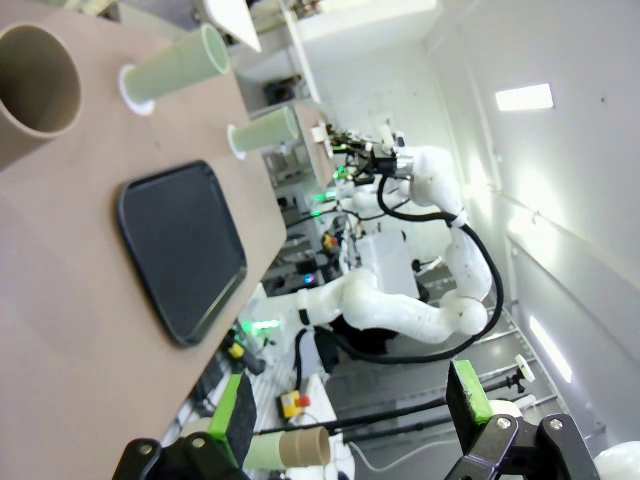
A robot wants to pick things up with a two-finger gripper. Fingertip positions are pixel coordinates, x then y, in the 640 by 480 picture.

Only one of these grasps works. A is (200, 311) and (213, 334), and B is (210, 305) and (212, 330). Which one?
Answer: A

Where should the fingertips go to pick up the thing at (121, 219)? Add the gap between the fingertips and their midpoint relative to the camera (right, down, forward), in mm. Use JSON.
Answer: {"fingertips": [[136, 294], [153, 275]], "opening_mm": 51, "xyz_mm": [-237, 52, 457]}

